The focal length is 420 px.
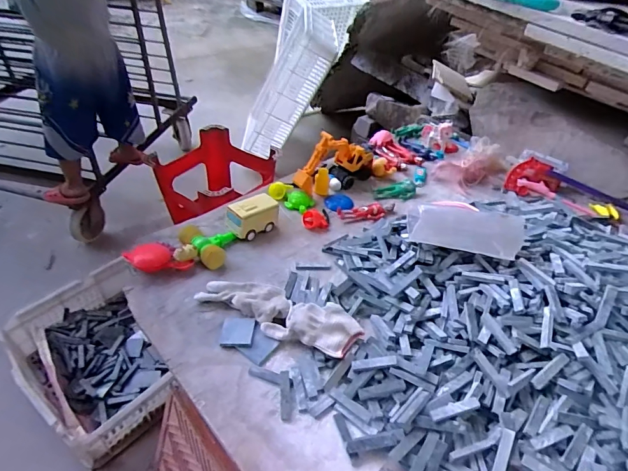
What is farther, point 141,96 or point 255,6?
point 255,6

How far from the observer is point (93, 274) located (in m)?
0.977

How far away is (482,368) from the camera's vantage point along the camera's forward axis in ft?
1.898

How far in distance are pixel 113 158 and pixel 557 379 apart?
1084mm

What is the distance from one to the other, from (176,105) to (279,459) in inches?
48.14

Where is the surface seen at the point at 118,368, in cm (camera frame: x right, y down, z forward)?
(-43.4, 29.5, 92.3)

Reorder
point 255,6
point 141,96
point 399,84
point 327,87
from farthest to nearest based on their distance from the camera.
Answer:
point 255,6 → point 327,87 → point 399,84 → point 141,96

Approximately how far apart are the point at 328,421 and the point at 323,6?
1.503m

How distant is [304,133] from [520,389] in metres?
1.505

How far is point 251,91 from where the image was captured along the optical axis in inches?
81.92

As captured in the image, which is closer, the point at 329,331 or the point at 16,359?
the point at 329,331

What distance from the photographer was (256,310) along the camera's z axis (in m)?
0.635

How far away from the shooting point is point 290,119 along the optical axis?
150.0 centimetres

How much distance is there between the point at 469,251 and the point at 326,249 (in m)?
0.252

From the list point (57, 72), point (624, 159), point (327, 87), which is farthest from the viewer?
point (327, 87)

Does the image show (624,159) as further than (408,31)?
No

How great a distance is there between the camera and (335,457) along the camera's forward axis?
52.6cm

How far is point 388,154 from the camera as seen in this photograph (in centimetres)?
103.2

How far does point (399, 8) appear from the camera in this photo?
1251 millimetres

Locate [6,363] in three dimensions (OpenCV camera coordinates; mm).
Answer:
(-602, 250, 814)

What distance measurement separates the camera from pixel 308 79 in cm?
141.6

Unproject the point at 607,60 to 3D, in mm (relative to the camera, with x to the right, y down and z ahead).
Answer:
(506, -303, 717)

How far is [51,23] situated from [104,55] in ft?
0.421
